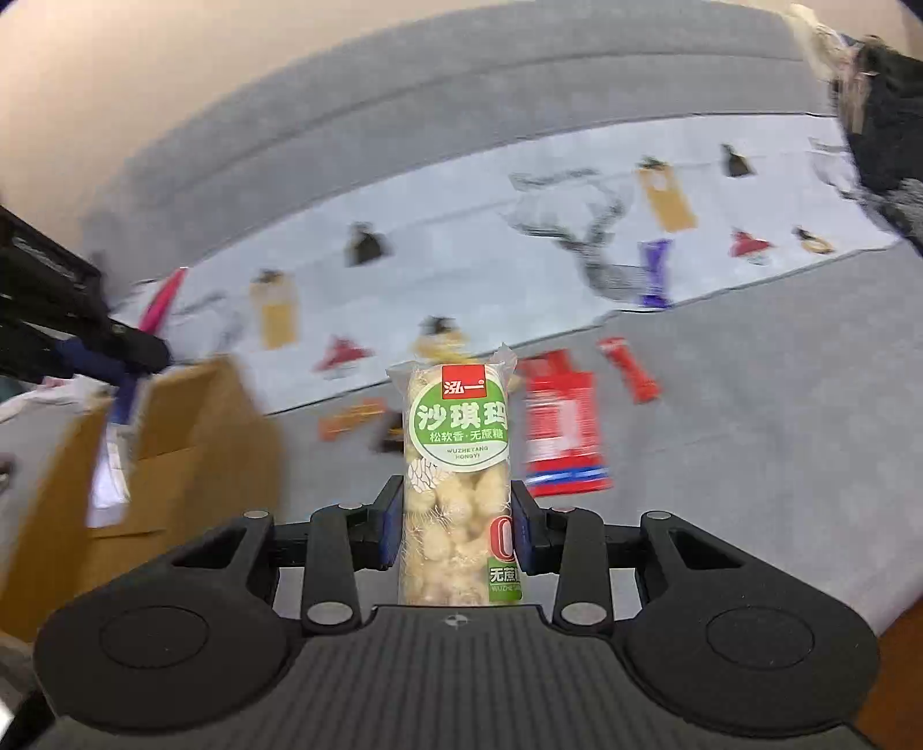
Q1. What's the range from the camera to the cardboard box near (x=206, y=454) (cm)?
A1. 31 cm

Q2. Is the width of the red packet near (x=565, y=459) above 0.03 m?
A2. yes

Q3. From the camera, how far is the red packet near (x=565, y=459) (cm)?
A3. 36 cm

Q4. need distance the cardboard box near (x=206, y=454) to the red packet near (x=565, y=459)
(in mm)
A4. 303 mm

